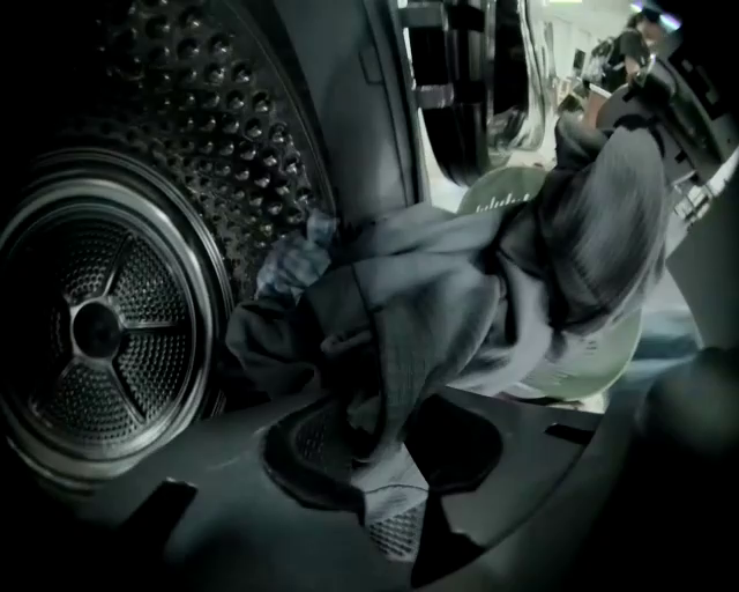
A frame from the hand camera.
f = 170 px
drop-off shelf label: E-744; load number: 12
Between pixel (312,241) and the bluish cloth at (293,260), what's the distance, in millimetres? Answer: 32
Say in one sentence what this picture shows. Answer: Dark clothes are bunched at the opening of a metal laundry machine drum, with a bright room in the background.
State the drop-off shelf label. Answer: E-744
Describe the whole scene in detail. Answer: A wide, dark-edged view looks into a metal drum with a dimpled wall and a round, perforated back plate with spokes. Dark grey and bluish clothes are bunched at the opening, with a greenish round object behind them. A bright room with a person is visible in the upper right.
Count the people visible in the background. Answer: There is one person visible in the background.
